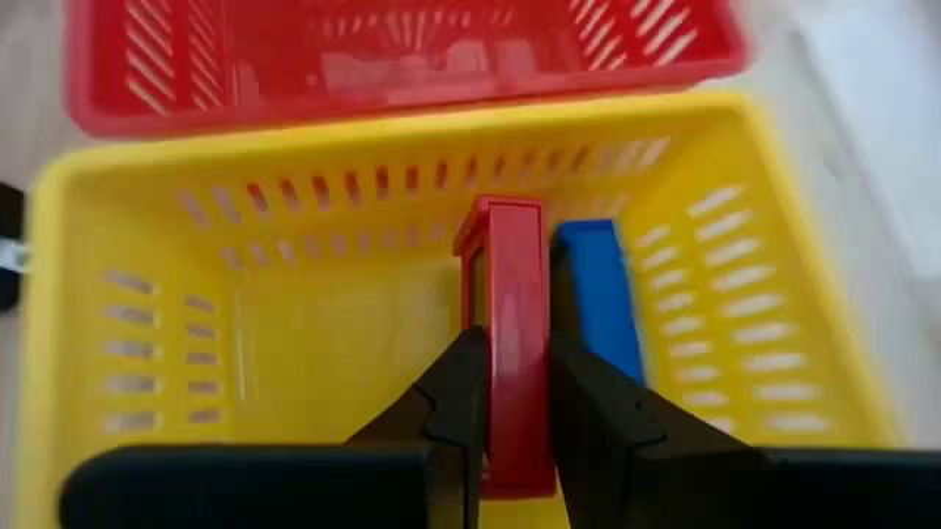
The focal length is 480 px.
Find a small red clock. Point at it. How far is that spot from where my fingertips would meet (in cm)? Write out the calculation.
Where the fingertips would meet: pixel (517, 348), depth ≈ 10.9 cm
Small red clock: pixel (502, 249), depth ≈ 10.0 cm
Forward = object depth − fingertip depth = 10.0 − 10.9 = -0.9 cm
Right of the fingertips ≈ -0.4 cm
Down from the fingertips ≈ -2.2 cm
Straight-line distance = √(forward² + right² + down²) = √((-0.9)² + (-0.4)² + (-2.2)²) = 2.4 cm
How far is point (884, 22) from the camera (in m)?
0.210
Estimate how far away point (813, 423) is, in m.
0.105
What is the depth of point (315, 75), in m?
0.164
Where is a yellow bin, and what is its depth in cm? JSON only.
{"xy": [243, 310], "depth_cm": 13.7}
